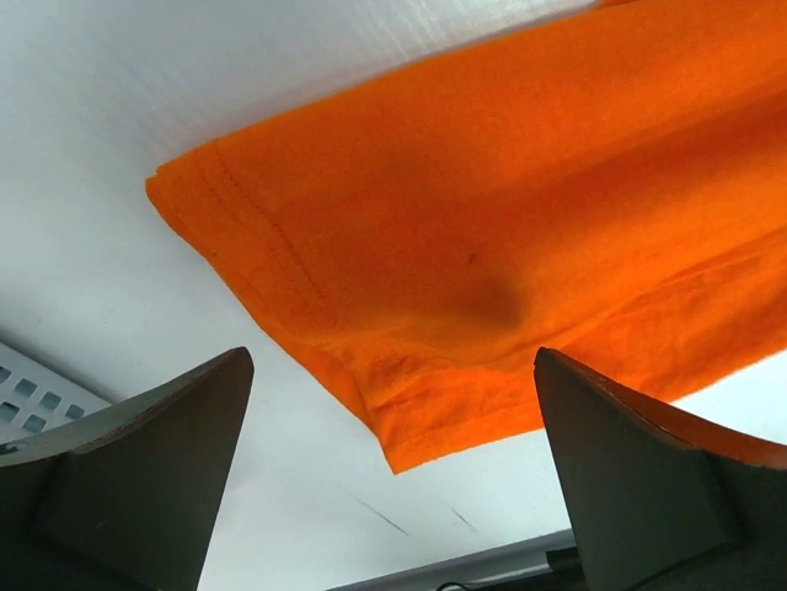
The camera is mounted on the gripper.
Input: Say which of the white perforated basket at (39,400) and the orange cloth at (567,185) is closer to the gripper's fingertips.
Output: orange cloth
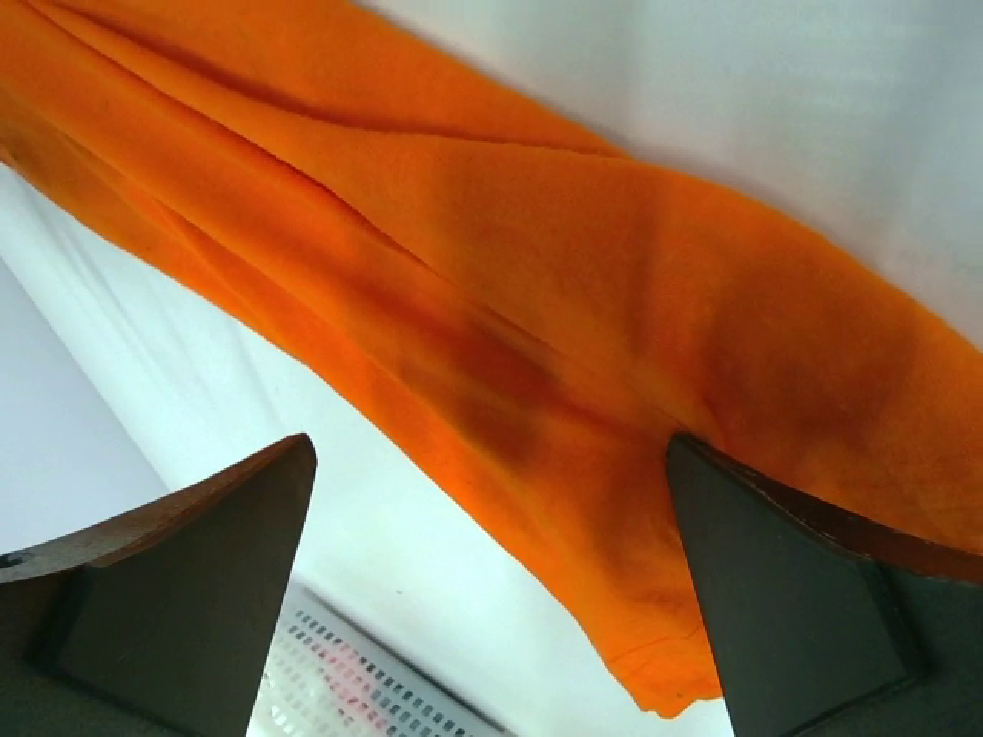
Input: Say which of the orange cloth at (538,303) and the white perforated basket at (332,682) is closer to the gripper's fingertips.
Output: orange cloth
